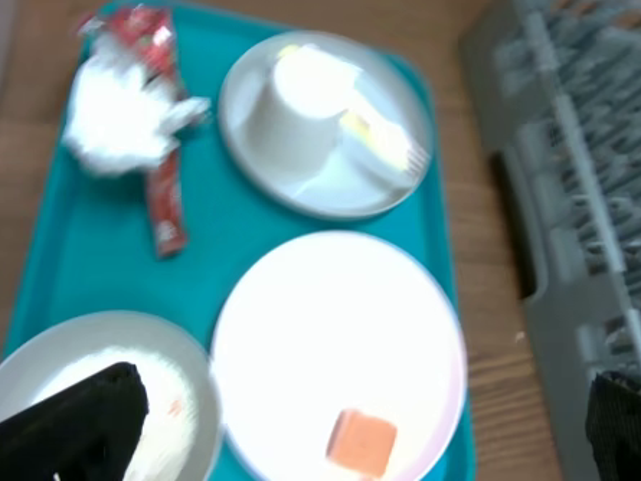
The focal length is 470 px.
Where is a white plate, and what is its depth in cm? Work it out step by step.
Pixel: (339, 336)
Edge pixels: (213, 356), (464, 356)
Size in the image = 464 - 213 = 251 px
True size ≈ 18.6 cm
Distance from the camera = focal length · true size / size in the image = 470 · 18.6 / 251 = 34.8 cm
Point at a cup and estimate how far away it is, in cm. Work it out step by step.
Pixel: (303, 100)
Edge pixels: (275, 172), (324, 52)
Size in the image = √((324 - 275)² + (172 - 52)²) = 130 px
True size ≈ 9.6 cm
Distance from the camera = focal length · true size / size in the image = 470 · 9.6 / 130 = 34.7 cm
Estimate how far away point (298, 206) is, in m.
0.371
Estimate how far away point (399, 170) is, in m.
0.413
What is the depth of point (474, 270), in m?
0.429
